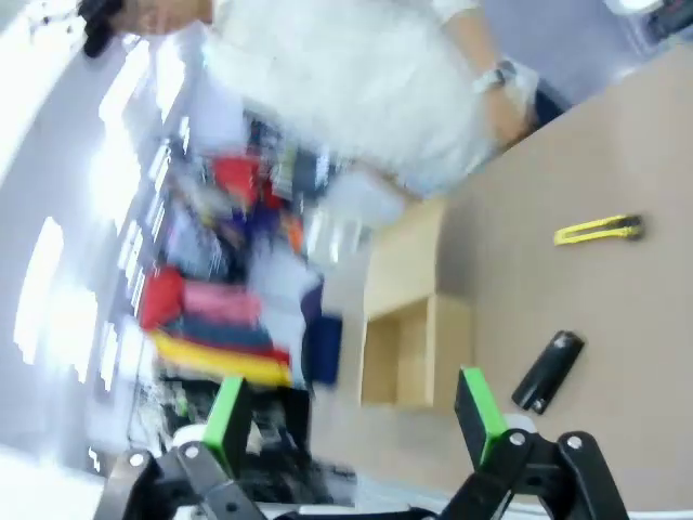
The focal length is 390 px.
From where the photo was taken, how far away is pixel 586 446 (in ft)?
0.276

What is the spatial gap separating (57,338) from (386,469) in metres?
4.020

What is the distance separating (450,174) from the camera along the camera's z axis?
2.754 feet

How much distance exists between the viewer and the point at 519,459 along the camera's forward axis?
86 mm

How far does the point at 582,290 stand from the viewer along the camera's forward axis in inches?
18.53

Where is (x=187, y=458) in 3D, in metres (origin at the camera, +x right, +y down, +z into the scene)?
(-0.042, 0.050, 0.089)

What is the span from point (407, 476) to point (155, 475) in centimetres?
72.8

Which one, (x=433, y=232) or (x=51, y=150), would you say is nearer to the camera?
(x=433, y=232)

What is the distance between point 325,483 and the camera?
2750 mm

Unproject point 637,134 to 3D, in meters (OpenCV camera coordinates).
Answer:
(0.402, -0.184, 0.415)

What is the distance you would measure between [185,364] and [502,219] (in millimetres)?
1796

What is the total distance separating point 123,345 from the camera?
5425 millimetres

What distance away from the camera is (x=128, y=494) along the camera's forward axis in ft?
0.245

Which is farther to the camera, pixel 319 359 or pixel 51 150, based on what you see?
pixel 51 150

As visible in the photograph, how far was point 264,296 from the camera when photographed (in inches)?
217.89

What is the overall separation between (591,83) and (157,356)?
2.488 m

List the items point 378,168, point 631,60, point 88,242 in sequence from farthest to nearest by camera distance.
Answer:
point 88,242, point 631,60, point 378,168

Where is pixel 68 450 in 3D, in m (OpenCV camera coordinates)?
(-3.560, 2.338, 3.743)

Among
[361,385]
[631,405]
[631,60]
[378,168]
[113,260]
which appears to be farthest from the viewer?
[113,260]

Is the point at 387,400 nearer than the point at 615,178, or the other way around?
the point at 615,178

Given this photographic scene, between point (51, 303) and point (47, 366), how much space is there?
65.8 cm

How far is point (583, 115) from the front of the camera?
0.508 m

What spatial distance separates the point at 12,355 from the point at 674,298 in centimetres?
365.3
